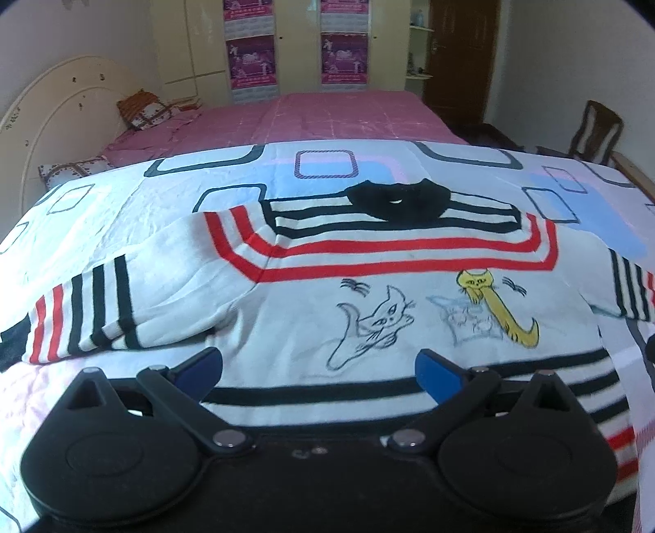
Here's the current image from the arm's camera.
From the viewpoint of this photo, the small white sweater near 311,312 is 28.3 centimetres away.
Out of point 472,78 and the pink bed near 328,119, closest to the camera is the pink bed near 328,119.
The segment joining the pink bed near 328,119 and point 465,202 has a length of 111.3 centimetres.
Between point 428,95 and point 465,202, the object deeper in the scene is point 428,95.
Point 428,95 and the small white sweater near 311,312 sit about 316.8 centimetres from each other.
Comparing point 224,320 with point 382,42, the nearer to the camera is point 224,320.
